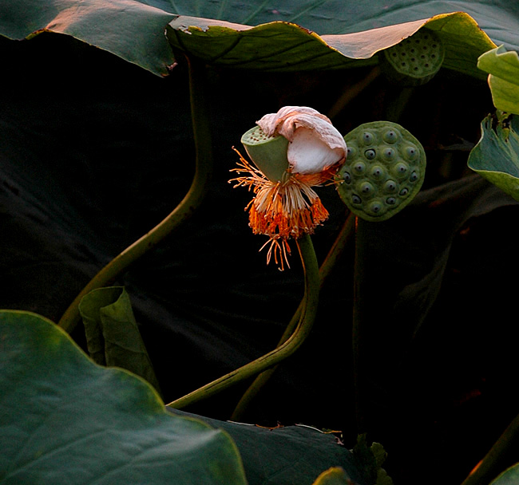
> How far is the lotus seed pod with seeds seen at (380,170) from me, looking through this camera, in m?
0.803 meters
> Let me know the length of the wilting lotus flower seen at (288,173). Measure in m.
0.143 meters
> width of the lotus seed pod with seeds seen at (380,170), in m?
0.092 meters
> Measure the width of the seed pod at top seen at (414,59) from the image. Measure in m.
0.064 meters
